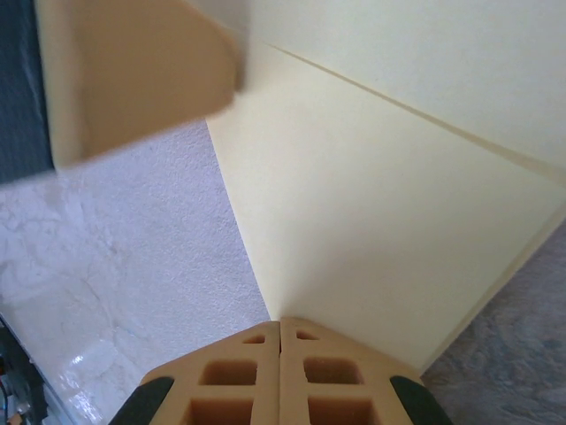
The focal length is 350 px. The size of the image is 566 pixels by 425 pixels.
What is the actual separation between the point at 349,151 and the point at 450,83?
21 millimetres

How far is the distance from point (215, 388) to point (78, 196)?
0.423 feet

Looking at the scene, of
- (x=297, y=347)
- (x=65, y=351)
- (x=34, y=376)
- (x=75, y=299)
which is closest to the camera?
(x=297, y=347)

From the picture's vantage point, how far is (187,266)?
115 mm

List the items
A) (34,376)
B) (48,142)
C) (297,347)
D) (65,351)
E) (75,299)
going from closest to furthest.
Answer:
(48,142) → (297,347) → (75,299) → (65,351) → (34,376)

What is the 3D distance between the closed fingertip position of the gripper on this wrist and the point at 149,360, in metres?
0.088

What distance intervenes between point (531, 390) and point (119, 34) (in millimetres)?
90

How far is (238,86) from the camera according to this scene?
83 millimetres

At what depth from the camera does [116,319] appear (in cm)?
16.3

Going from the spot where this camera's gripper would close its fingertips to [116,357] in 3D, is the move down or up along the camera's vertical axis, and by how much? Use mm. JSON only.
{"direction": "down", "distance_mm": 41}

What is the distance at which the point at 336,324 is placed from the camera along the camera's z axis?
8.3cm

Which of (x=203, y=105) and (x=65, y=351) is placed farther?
(x=65, y=351)

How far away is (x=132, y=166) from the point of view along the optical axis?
0.398 ft

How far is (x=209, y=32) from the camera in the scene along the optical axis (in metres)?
0.068

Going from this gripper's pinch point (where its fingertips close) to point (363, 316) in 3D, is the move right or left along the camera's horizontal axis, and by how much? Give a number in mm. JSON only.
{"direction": "right", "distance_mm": 18}

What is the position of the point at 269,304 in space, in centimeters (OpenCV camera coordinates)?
(-0.3, 2.6, 9.5)

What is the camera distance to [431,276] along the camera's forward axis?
2.61 inches

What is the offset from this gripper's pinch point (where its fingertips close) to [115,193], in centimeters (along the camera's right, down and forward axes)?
(-6.4, -4.0, 4.0)

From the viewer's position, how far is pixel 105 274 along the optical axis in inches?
6.21

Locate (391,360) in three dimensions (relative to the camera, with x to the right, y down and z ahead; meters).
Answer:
(0.022, 0.030, 0.069)

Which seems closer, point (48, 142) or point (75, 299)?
point (48, 142)

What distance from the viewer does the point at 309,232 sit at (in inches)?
3.21

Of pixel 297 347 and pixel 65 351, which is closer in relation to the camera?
pixel 297 347

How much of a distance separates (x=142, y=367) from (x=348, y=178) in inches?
5.51

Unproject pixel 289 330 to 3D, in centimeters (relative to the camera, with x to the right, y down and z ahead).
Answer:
(0.2, 2.8, 8.2)

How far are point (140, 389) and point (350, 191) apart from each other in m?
0.054

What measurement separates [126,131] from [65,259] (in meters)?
0.160
